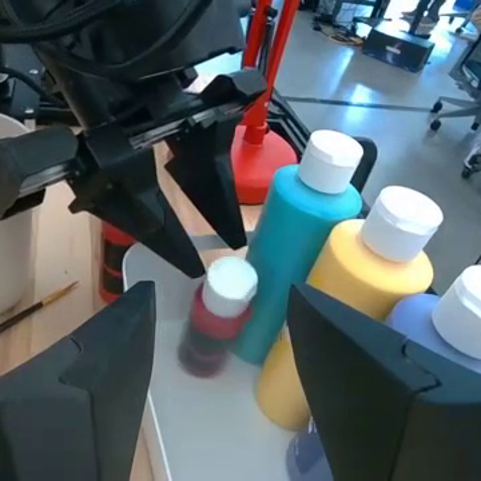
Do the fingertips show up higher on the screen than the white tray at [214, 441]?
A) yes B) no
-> A)
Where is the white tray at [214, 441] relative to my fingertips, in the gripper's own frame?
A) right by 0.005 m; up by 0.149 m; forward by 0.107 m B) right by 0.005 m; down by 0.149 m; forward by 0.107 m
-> B)
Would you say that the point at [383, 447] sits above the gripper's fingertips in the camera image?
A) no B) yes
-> A)
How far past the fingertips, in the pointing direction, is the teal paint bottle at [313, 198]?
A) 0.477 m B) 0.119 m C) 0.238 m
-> B)
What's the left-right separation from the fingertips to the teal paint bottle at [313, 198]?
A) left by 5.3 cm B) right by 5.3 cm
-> B)
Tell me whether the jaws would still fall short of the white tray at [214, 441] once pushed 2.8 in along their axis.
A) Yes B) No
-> A)
